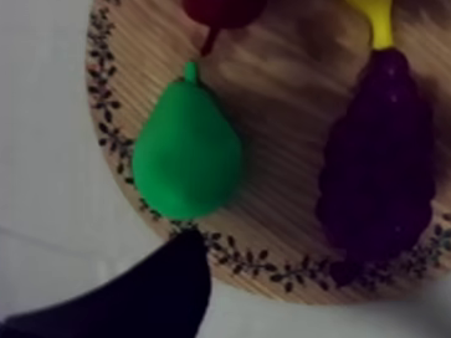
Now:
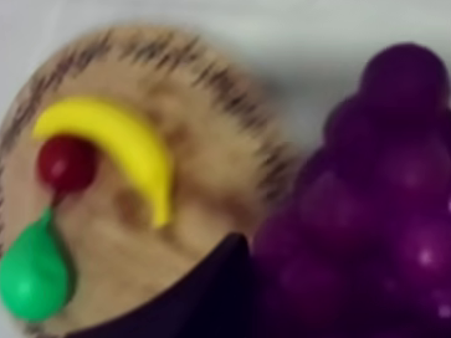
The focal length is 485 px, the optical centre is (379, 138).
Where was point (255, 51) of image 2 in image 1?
out of view
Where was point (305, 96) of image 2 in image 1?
out of view
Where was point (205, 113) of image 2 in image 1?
out of view
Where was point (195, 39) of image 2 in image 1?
out of view
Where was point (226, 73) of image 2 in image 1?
out of view
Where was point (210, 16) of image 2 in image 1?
out of view
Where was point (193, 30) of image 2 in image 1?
out of view
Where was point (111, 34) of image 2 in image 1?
out of view
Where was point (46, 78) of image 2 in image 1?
out of view
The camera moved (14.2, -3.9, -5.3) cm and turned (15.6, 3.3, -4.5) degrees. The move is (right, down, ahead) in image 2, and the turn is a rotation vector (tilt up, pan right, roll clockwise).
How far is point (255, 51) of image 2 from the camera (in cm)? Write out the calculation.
Match in image 1: out of view, so can't triangulate
Estimated depth ≈ 33.9 cm
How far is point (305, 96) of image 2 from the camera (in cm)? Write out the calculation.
Match in image 1: out of view, so can't triangulate
Estimated depth ≈ 33.6 cm
